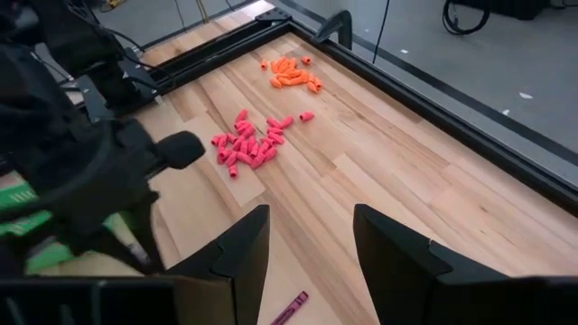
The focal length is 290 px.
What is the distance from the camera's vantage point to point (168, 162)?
24.8cm

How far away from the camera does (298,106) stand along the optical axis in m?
0.487

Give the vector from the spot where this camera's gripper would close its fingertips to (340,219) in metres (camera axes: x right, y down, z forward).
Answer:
(0.055, 0.048, 0.247)

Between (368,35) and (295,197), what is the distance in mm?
2041

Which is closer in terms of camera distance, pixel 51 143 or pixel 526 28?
pixel 51 143

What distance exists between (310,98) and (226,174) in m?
0.193

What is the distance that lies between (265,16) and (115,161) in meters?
0.552

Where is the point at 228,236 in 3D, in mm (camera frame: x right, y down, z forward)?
(-15, 19, 77)

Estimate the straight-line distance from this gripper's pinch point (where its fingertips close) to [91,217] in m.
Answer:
0.169

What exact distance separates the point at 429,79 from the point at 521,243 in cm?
161.5

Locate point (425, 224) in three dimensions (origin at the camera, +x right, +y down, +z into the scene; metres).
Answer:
(0.162, 0.069, 0.339)

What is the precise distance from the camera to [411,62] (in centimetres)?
182.3

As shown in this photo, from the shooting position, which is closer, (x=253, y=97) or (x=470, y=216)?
(x=470, y=216)

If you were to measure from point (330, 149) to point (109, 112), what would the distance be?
1.292 ft

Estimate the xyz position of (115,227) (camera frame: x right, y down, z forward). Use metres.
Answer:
(-0.185, 0.067, 0.313)

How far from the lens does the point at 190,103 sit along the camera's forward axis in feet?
1.740

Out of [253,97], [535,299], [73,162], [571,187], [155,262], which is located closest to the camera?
[535,299]

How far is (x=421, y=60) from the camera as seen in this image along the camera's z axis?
71.44 inches

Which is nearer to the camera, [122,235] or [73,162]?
[73,162]

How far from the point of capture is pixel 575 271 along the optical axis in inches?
11.43

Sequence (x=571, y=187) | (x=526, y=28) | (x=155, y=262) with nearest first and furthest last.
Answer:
(x=155, y=262), (x=571, y=187), (x=526, y=28)

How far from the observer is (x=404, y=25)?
82.22 inches

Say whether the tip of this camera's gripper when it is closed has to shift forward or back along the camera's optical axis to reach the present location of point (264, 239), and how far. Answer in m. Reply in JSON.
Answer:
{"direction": "back", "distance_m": 0.021}

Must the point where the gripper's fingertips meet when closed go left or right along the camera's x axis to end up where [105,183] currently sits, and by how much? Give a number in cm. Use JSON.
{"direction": "left", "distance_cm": 13.1}

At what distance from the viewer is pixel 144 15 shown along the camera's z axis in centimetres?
273.5

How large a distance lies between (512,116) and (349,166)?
1.511m

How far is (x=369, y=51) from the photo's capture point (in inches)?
77.40
